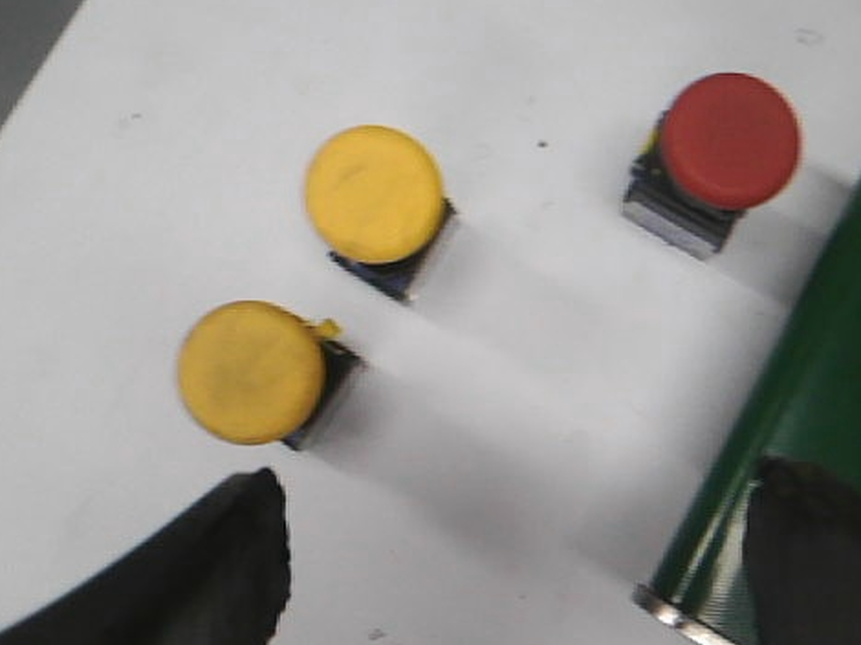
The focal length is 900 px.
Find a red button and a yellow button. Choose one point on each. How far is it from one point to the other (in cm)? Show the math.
Red button: at (728, 140), depth ≈ 24.9 cm
Yellow button: at (374, 193), depth ≈ 24.5 cm
Difference in the image plane ≈ 9.8 cm
Depth difference = 24.9 - 24.5 = 0.4 cm
Distance = sqrt(difference in the image plane^2 + depth difference^2) = sqrt(9.8^2 + 0.4^2) = 9.8 cm
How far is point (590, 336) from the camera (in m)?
0.316
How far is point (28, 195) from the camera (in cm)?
31.6
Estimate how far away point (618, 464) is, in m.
0.311
